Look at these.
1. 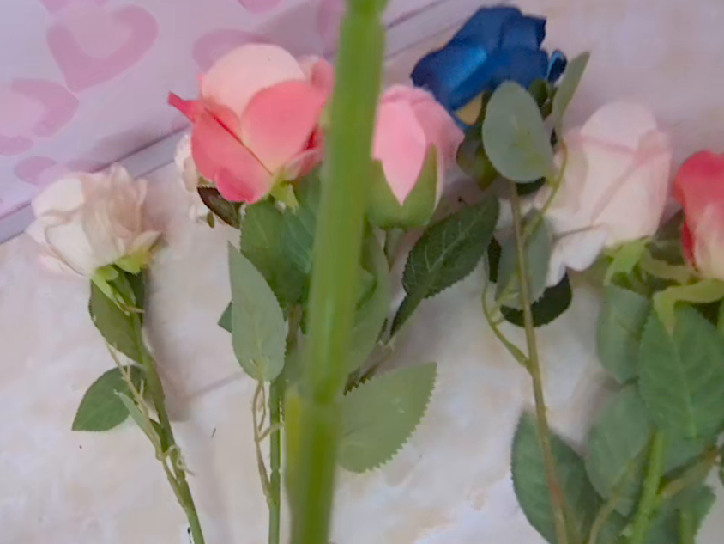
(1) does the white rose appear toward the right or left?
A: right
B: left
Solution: B
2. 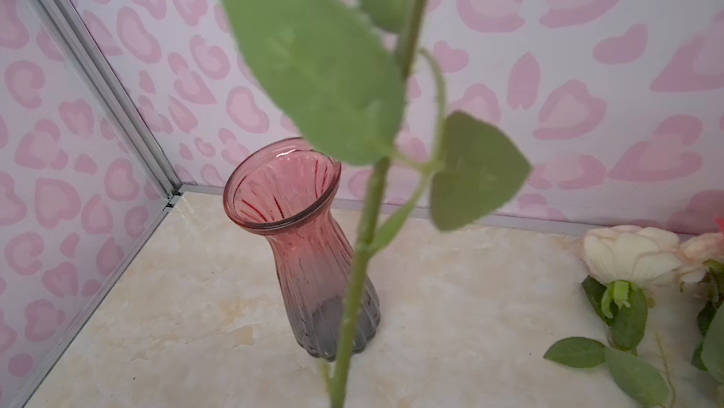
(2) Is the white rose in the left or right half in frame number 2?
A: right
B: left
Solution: A
